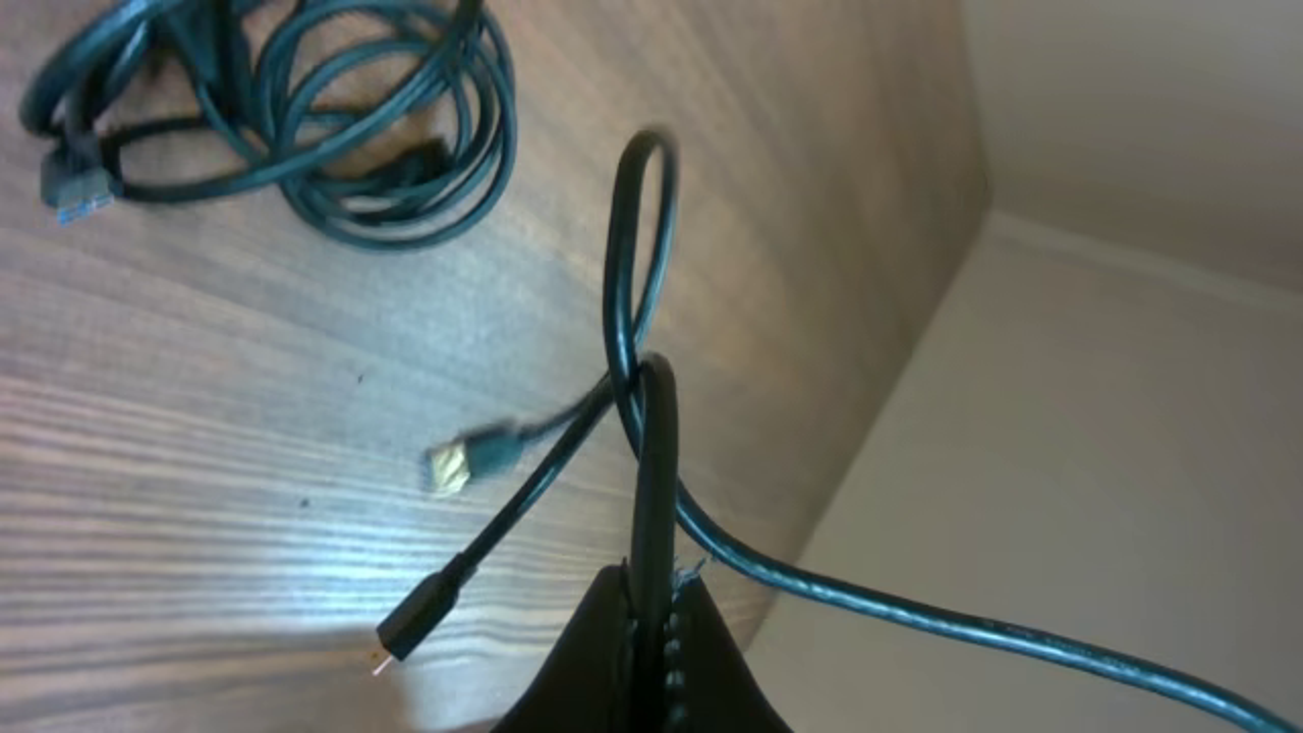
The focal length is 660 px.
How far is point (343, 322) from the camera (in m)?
0.289
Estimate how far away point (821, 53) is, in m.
0.463
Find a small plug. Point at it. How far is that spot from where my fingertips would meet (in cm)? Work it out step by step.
Where the fingertips would meet: pixel (646, 602), depth: about 9.5 cm
Small plug: pixel (485, 450), depth: about 38.3 cm
Forward = object depth - fingertip depth = 38.3 - 9.5 = 28.8 cm
Right of the fingertips: about -9.6 cm
Down from the fingertips: about 1.4 cm
Straight-line distance = sqrt(forward^2 + right^2 + down^2) = sqrt(28.8^2 + (-9.6)^2 + 1.4^2) = 30.4 cm
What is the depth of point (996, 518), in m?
0.797
